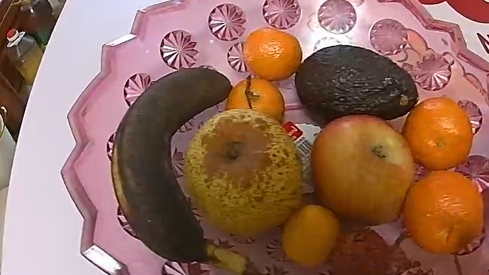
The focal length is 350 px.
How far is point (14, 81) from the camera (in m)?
1.013
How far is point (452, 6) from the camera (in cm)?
33.0
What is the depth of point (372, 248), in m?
0.178
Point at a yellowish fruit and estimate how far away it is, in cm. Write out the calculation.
Pixel: (244, 170)
Endpoints: (219, 113), (265, 230)
Size in the image = sqrt((265 - 219)**2 + (230 - 113)**2) = 126 px
Physical size ~ 6.7 cm
Depth = focal length * physical size / size in the image = 350 * 6.7 / 126 = 18.6 cm
